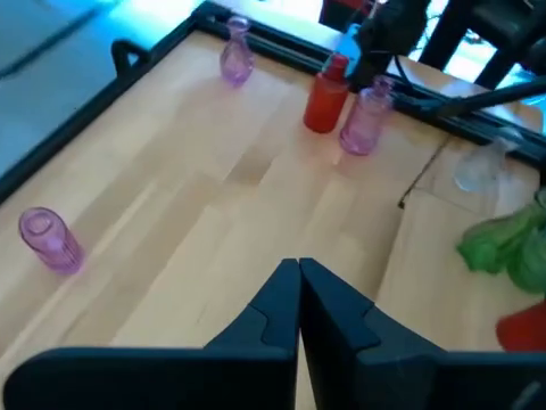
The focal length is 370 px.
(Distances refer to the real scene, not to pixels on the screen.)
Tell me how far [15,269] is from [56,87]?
5.399 ft

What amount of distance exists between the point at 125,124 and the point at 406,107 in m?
0.503

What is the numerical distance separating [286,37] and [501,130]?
44.7 cm

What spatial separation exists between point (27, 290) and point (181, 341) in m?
0.196

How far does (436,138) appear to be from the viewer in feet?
2.232

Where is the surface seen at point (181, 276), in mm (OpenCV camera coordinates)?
(-118, 91, 469)

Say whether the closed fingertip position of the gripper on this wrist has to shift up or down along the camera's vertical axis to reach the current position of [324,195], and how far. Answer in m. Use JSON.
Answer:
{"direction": "up", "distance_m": 0.035}

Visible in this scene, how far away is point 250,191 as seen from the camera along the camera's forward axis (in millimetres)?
556

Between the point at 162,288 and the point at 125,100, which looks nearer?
the point at 162,288

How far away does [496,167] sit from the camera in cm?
58.1

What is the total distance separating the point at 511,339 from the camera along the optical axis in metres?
0.421

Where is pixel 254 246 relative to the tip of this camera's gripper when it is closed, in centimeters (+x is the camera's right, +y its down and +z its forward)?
(-3.3, 3.7, 39.8)

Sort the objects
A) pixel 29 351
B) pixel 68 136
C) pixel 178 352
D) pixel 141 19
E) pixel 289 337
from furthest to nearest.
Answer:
1. pixel 141 19
2. pixel 68 136
3. pixel 29 351
4. pixel 289 337
5. pixel 178 352

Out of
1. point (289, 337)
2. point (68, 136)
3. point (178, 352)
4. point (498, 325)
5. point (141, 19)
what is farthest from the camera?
point (141, 19)

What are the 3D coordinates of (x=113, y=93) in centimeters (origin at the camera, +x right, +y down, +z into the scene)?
(-27.0, -18.7, 61.1)

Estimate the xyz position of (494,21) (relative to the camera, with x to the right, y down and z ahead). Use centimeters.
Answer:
(49.5, -41.2, 83.7)

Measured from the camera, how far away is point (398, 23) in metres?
0.585

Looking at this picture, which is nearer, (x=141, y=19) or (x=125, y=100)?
(x=125, y=100)

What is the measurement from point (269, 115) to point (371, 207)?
0.240 m

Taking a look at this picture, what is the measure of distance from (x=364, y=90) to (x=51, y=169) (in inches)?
19.00

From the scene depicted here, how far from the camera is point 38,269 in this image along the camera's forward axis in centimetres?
44.5

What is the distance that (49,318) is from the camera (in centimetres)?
41.7

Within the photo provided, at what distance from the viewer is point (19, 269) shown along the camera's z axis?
44.2 centimetres

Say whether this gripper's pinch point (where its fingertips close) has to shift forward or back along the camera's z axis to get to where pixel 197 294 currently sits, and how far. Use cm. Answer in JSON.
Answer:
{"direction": "forward", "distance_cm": 35.0}

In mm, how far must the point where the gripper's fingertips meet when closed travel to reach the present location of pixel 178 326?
368

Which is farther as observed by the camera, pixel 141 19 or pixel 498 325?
pixel 141 19

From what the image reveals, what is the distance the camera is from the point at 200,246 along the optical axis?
49.6 centimetres
